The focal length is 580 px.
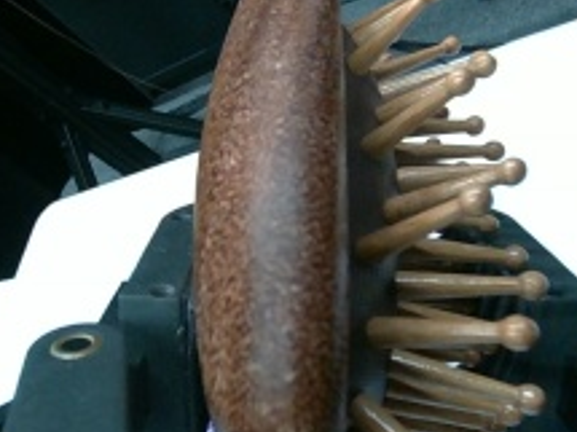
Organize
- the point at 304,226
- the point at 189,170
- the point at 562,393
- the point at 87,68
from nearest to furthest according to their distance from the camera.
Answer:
the point at 304,226, the point at 562,393, the point at 189,170, the point at 87,68

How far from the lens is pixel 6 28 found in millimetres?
1399

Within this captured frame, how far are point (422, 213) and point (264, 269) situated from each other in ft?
0.085

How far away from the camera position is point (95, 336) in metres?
0.076

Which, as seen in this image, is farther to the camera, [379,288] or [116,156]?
[116,156]

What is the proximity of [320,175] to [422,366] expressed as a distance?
0.104 feet

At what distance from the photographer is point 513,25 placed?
1157 mm

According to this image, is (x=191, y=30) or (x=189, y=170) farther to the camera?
(x=191, y=30)

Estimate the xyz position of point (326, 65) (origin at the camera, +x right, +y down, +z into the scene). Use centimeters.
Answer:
(0.4, -1.7, 6.5)

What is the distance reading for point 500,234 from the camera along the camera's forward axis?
0.094 m

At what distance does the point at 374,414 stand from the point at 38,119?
1.695 m

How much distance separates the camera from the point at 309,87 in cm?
6.3

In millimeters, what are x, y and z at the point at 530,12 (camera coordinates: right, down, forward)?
(478, -403, 1149)

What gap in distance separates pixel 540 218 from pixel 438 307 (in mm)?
203

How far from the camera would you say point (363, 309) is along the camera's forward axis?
0.241ft

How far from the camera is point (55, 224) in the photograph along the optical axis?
56.1 centimetres

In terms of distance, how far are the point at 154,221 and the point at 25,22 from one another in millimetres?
1202

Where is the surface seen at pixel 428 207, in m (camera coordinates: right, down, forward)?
(0.018, -0.001, 0.077)

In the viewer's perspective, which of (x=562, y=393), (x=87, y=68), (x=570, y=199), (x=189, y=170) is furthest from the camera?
(x=87, y=68)

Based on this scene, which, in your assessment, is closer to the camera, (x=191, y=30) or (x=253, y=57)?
(x=253, y=57)

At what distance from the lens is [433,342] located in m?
0.073

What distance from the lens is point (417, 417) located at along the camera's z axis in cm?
8.1
